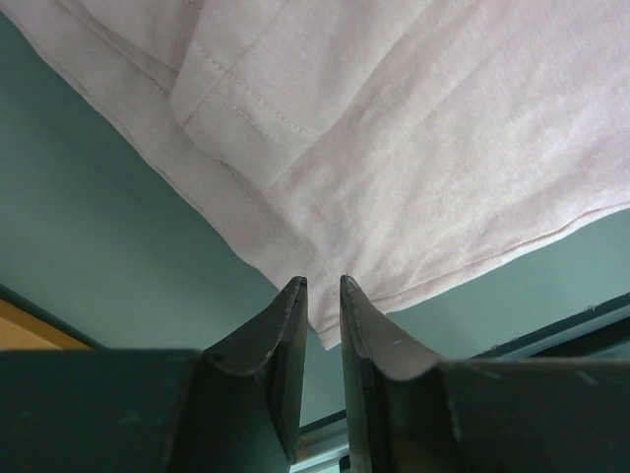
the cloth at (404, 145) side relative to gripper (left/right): right
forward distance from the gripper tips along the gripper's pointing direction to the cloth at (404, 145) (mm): 36
